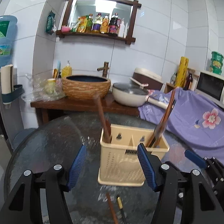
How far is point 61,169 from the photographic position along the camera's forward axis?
2.83 inches

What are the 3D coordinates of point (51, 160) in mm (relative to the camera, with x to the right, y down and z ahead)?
(-197, 154, 295)

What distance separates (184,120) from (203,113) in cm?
18.9

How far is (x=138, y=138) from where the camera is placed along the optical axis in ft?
0.87

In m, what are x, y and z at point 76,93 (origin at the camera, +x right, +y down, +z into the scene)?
(-0.233, -0.126, 0.706)

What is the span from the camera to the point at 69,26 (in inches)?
30.70

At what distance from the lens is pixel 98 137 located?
45.1cm

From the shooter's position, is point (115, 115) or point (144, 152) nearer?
point (144, 152)

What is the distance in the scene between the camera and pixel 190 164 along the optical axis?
34.6 centimetres

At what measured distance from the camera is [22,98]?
0.59 meters

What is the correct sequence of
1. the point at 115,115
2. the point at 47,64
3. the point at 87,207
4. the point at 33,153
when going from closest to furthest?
1. the point at 87,207
2. the point at 33,153
3. the point at 115,115
4. the point at 47,64

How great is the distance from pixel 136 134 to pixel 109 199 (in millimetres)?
184

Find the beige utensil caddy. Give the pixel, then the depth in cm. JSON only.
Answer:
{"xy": [121, 166], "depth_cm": 21.8}

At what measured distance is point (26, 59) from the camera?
548mm

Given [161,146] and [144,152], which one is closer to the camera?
[144,152]

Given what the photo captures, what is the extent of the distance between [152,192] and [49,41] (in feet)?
3.92

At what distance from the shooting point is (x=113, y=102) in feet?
2.72

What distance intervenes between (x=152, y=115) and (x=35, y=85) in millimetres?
874
